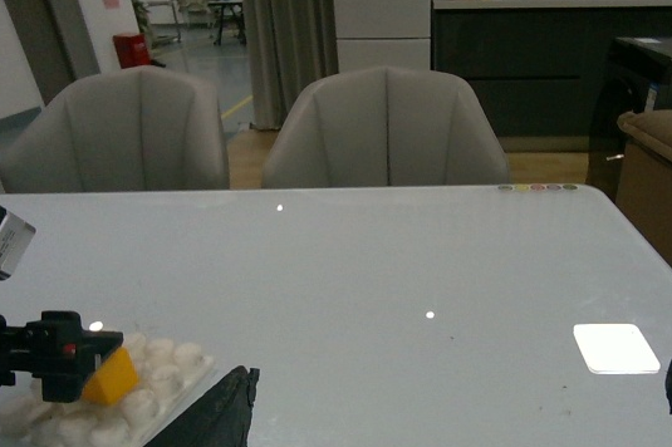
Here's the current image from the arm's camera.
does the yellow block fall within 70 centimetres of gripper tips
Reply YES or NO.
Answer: YES
